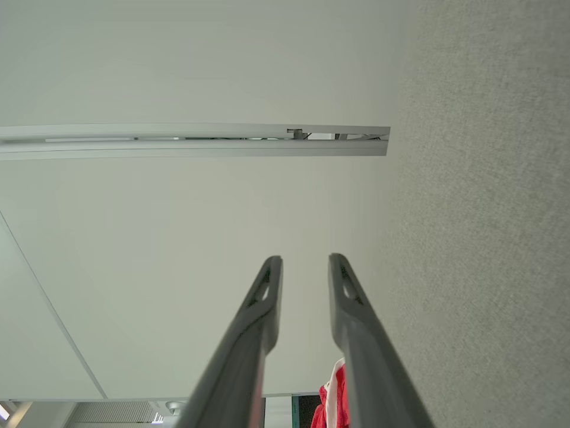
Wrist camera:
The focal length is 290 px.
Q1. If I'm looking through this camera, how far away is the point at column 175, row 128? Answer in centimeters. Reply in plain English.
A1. It's roughly 58cm from the lens.

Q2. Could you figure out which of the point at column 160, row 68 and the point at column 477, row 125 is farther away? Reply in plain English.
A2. The point at column 160, row 68 is deeper.

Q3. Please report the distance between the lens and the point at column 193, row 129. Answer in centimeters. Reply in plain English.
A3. I'd say 58cm.

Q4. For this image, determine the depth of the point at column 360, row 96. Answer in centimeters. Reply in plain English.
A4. Roughly 57cm.

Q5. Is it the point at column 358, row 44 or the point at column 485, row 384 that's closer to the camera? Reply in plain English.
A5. The point at column 485, row 384 is closest.

